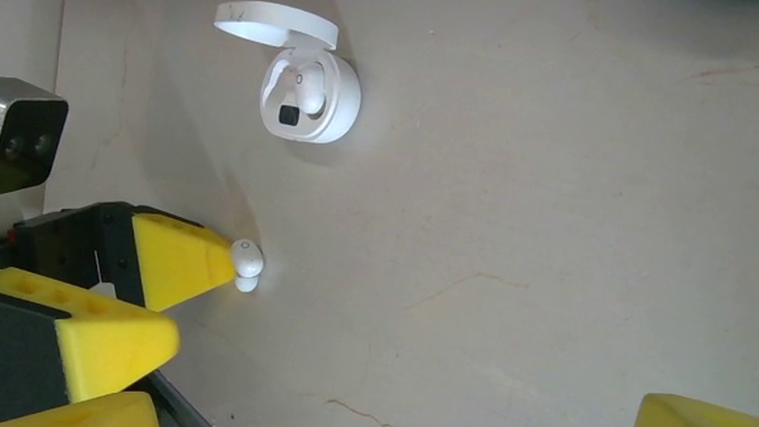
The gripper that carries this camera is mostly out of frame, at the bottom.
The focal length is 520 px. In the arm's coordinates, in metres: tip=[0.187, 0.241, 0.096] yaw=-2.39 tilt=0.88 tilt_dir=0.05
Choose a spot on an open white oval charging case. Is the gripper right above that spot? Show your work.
Open white oval charging case: pixel (340, 103)
Where the gripper would land: (585, 358)
Error right in the image ≈ -0.096 m
Error up in the image ≈ 0.095 m
Image right, in the arm's axes = (cos(yaw), sin(yaw)) = (cos(-2.39), sin(-2.39)) = (-0.731, -0.683)
Image up, in the arm's axes = (-sin(yaw), cos(yaw)) = (0.683, -0.731)
Move = error right × image right + error up × image up = -0.096 × (-0.731, -0.683) + 0.095 × (0.683, -0.731) = (0.135, -0.004) m
New position = tip + move = (0.187, 0.241) + (0.135, -0.004) = (0.322, 0.237) m
Distance to move = √(0.135² + (-0.004)²) = 0.135 m
Lined up (within 0.02 m)? 0.135 ≥ 0.02, so no
